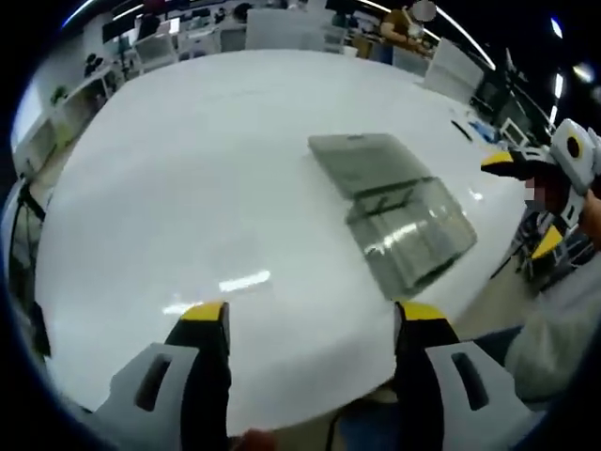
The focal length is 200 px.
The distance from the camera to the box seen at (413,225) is 257 millimetres.
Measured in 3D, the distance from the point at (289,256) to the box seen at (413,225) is 178 millimetres.
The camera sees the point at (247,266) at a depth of 194 millimetres.
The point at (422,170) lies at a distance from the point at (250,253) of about 278 millimetres.
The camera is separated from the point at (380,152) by 311 millimetres.
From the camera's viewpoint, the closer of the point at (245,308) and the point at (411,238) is the point at (245,308).
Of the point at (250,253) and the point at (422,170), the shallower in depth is the point at (250,253).
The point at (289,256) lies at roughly 207 millimetres from the camera.
